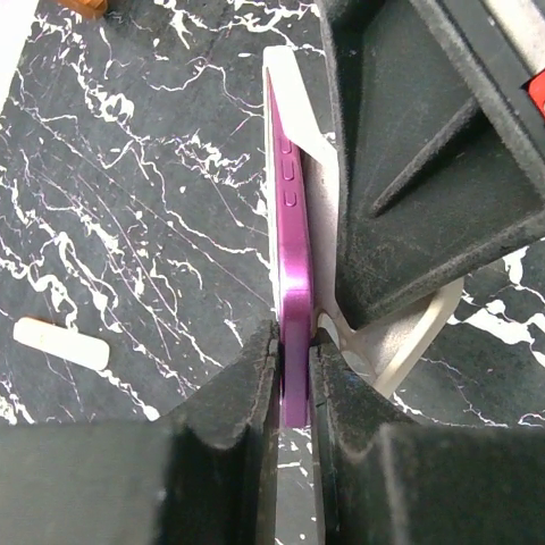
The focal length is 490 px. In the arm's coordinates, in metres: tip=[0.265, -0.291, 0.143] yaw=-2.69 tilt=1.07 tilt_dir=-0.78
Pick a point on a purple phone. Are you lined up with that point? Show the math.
Purple phone: pixel (288, 245)
Spot straight below the gripper: (423, 330)
Offset right in the picture ≈ 0.011 m, after correcting for the viewing angle (in raw pixels, the point is left of the landing spot)
Offset up in the picture ≈ 0.023 m
Picture right, in the arm's axes = (cos(yaw), sin(yaw)) = (cos(-2.69), sin(-2.69)) = (-0.900, -0.436)
Picture up, in the arm's axes = (-sin(yaw), cos(yaw)) = (0.436, -0.900)
Move = offset right × picture right + offset up × picture up = 0.011 × (-0.900, -0.436) + 0.023 × (0.436, -0.900) = (0.000, -0.025) m
New position = tip + move = (0.265, -0.291) + (0.000, -0.025) = (0.265, -0.316) m
Length of the move = √(0.000² + (-0.025)²) = 0.025 m
Lined up (within 0.02 m)? 0.025 ≥ 0.02, so no
